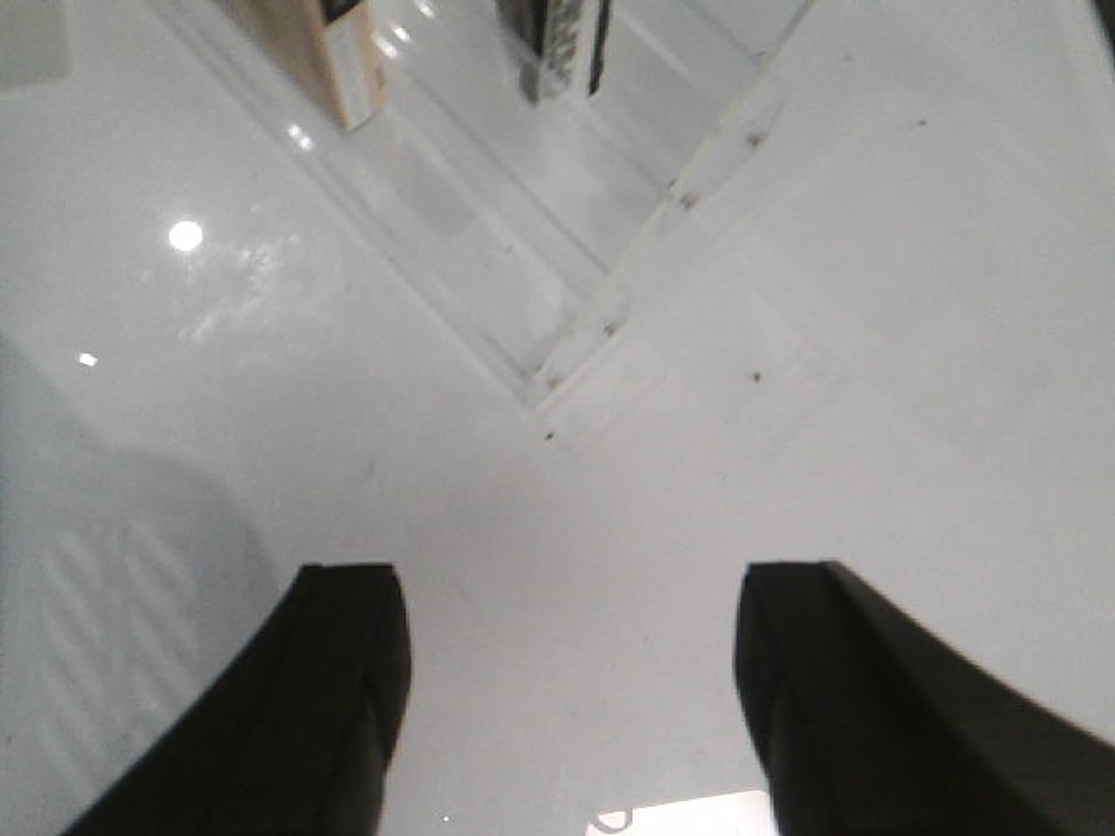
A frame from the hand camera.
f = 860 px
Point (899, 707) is 0.253 m above the work surface.
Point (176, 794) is 0.259 m above the work surface.
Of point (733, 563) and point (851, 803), point (851, 803) is higher.
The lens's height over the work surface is 0.339 m.
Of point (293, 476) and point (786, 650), point (293, 476) is lower.
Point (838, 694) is 0.248 m above the work surface.
